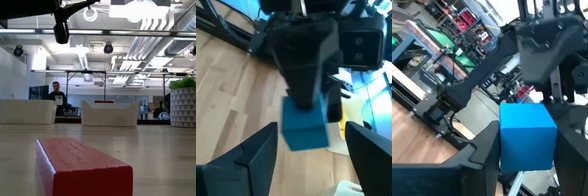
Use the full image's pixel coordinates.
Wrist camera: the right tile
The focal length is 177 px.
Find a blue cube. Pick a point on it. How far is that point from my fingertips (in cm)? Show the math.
Where the fingertips would meet: pixel (526, 130), depth ≈ 11.0 cm
Blue cube: pixel (527, 136), depth ≈ 9.3 cm
Forward = object depth − fingertip depth = 9.3 − 11.0 = -1.7 cm
Right of the fingertips ≈ -0.1 cm
Down from the fingertips ≈ 0.1 cm
Straight-line distance = √(forward² + right² + down²) = √((-1.7)² + (-0.1)² + 0.1²) = 1.7 cm
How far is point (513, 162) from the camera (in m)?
0.10
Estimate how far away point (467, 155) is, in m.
0.06
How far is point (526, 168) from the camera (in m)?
0.10
